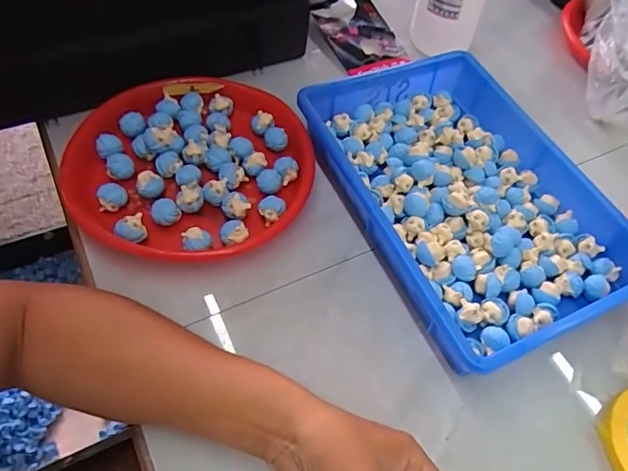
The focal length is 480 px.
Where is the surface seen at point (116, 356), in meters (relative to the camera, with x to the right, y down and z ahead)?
(-0.143, 0.089, 0.358)

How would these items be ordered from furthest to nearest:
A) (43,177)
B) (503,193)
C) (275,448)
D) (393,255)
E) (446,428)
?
(43,177) → (503,193) → (393,255) → (446,428) → (275,448)

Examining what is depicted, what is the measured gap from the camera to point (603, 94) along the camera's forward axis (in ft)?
2.01

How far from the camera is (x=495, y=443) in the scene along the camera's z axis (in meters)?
0.41

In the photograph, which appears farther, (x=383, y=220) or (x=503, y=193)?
(x=503, y=193)

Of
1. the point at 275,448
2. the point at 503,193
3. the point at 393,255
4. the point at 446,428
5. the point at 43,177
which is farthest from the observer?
the point at 43,177

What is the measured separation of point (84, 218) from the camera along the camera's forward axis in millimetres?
475

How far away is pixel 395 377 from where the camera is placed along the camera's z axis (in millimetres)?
430

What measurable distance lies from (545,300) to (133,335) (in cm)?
37.7

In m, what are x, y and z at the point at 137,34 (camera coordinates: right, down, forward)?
(-0.187, -0.214, 0.532)

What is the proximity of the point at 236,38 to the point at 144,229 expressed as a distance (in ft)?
0.88

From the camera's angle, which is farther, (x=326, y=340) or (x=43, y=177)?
(x=43, y=177)

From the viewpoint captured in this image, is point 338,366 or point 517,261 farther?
point 517,261

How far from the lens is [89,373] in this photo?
0.36 m

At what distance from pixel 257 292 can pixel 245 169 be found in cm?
14.1

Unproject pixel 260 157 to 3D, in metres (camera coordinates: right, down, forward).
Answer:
(-0.058, -0.085, 0.530)

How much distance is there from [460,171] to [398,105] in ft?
0.41

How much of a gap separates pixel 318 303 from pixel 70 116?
1.199 feet

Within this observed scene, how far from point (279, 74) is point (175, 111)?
172mm

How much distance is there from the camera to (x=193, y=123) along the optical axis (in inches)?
22.37

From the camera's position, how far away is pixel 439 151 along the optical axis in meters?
0.57

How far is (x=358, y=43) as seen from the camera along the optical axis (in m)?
0.66

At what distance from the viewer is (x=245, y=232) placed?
1.600ft
